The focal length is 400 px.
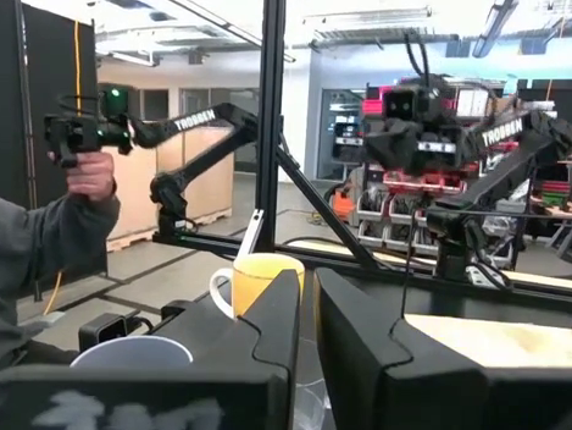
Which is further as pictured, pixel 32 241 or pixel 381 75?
pixel 381 75

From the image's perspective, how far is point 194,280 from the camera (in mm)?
2956

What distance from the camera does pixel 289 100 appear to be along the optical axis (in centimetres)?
514.4

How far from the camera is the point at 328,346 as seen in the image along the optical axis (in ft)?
0.290

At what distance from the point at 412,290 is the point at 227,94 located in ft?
15.620

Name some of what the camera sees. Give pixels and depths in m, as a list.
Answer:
- controller (84,141): 0.549 m

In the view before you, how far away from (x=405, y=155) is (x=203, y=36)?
5.080 metres

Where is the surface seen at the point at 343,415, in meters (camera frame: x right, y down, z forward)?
(0.011, 0.040, 0.080)

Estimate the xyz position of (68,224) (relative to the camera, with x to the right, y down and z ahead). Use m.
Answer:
(-0.356, 0.015, 0.628)

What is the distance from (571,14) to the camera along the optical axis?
4077 millimetres

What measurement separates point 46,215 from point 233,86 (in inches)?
184.92

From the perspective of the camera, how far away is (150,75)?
16.421ft

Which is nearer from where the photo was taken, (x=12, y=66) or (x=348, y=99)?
(x=12, y=66)

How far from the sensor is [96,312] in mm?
2358

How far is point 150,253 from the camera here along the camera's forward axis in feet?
11.529

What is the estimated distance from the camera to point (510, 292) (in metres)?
0.685

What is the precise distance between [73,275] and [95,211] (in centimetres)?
246.7

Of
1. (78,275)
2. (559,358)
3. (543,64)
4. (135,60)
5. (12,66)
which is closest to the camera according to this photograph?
(559,358)
